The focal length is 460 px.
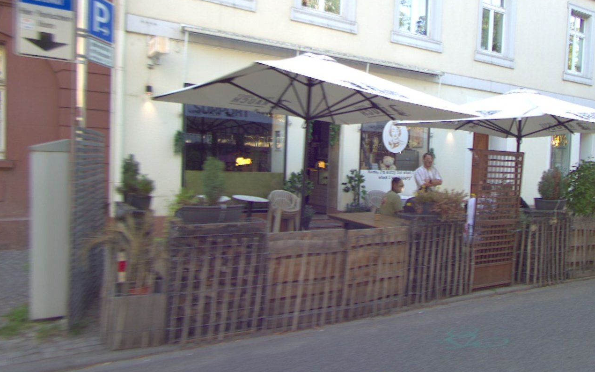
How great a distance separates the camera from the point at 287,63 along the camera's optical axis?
5.07m

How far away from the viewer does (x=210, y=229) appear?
434 centimetres

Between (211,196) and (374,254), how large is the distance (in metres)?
1.93

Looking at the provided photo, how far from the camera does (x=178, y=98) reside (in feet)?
23.9

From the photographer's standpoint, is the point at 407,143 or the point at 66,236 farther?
the point at 407,143

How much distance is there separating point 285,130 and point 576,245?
560cm

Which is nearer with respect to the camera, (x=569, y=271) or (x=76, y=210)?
(x=76, y=210)

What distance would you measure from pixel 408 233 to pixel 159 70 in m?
5.25

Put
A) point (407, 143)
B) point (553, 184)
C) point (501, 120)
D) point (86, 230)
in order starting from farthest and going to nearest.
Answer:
point (407, 143), point (501, 120), point (553, 184), point (86, 230)

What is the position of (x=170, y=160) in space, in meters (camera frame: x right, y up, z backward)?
(-2.25, 0.43, -8.41)

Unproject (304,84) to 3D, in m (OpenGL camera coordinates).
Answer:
(0.11, 1.36, -6.40)

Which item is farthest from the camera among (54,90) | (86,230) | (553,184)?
(54,90)

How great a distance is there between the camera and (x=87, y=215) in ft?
16.8

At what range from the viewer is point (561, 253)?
6.74 meters

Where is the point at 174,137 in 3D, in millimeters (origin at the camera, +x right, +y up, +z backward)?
(-2173, 835, -8382)

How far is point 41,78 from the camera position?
7.41 meters

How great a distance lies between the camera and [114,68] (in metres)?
7.72

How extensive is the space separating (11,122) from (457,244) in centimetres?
673

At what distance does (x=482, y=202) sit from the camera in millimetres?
6238

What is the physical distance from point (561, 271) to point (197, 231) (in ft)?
18.4

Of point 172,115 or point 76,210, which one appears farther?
point 172,115

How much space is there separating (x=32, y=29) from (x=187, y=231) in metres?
2.37

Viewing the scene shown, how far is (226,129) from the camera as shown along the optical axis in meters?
13.6
